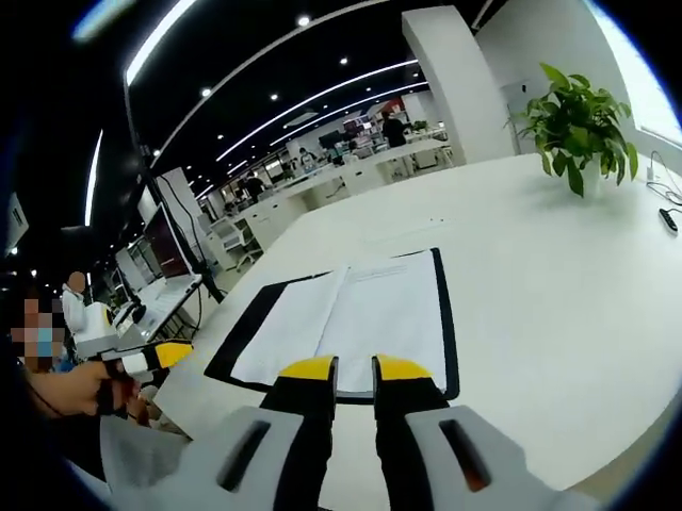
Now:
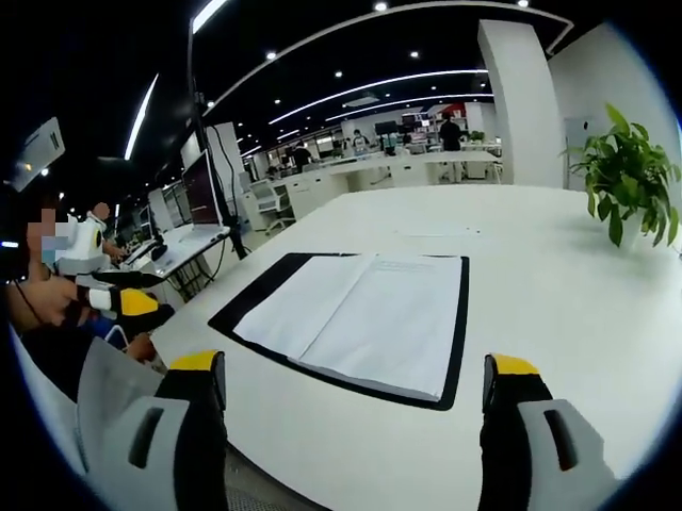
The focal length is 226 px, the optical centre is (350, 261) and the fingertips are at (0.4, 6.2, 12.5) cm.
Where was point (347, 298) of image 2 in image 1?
[331, 317]
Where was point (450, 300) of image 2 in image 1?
[429, 294]
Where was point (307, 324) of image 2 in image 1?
[299, 351]
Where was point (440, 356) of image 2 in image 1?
[435, 349]
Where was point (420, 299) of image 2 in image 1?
[401, 301]
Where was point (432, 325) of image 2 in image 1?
[419, 323]
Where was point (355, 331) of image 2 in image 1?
[347, 347]
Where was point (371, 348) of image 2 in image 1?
[366, 359]
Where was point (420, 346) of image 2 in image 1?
[412, 345]
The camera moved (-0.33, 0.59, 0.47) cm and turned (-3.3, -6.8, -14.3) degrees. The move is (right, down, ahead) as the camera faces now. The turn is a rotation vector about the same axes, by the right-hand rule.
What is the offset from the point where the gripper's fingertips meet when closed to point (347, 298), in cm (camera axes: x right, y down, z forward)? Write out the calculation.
Match in image 1: (331, 317)
Lens distortion: small
Without the rotation = (331, 317) rotated by (3.3, 6.8, 14.3) degrees = (346, 300)
Disparity in y = 300 - 298 = 2 px, too small to triangulate
Depth ≈ 38.0 cm
Right of the camera = (x - centre x) * depth / focal length = (347 - 350) * 38.0 / 226 = -0.5 cm
Down from the camera = (y - centre y) * depth / focal length = (298 - 261) * 38.0 / 226 = 6.2 cm
From the fingertips = (right, down, depth) - fingertips = (-0.5, 6.2, 38.0) - (0.4, 6.2, 12.5) = (-0.9, 0.0, 25.5) cm
Between the fingers? no
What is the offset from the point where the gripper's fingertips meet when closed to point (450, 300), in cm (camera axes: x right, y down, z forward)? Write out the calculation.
Match in image 1: (429, 294)
Lens distortion: small
Without the rotation = (429, 294) rotated by (3.3, 6.8, 14.3) degrees = (450, 305)
Disparity in y = 305 - 300 = 5 px, too small to triangulate
Depth ≈ 31.2 cm
Right of the camera ≈ 15.1 cm
Down from the camera ≈ 5.9 cm
From the fingertips = (right, down, depth) - fingertips = (15.1, 5.9, 31.2) - (0.4, 6.2, 12.5) = (14.7, -0.3, 18.7) cm
Between the fingers? no
